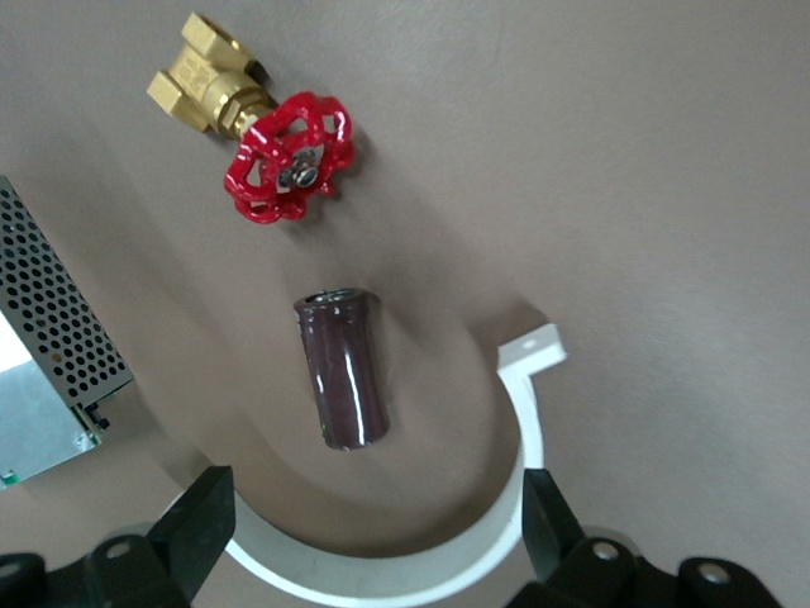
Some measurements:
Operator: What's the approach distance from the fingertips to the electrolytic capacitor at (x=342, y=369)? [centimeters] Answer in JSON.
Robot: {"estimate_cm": 3.3}
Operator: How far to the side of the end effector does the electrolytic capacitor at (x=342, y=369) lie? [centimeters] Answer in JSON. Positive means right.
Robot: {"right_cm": -1.6}
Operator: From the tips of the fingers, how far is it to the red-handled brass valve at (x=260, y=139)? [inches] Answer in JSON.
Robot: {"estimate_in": 4.8}
